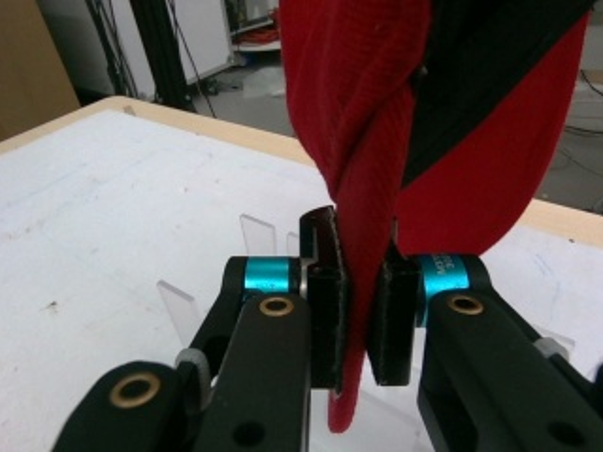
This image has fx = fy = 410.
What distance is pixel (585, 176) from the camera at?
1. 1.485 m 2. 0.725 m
1. 1.485 m
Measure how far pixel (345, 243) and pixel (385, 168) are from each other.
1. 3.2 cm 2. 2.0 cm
2. 2.0 cm
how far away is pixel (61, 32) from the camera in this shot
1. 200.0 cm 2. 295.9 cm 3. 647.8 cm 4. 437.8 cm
1. 200.0 cm
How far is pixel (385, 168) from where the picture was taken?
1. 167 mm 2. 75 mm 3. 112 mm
2. 75 mm
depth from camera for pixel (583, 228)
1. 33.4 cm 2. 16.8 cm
1. 33.4 cm
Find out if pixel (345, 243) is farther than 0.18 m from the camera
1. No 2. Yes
1. No
